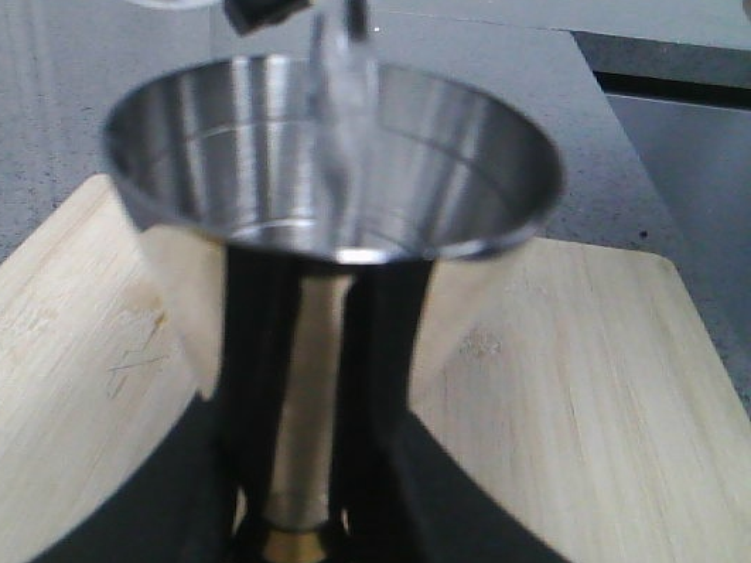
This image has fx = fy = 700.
to reach the jigger seen at (306,323) the gripper should move how much each direction in its frame
Right 0.0 cm, then up 4.4 cm, then back 4.6 cm
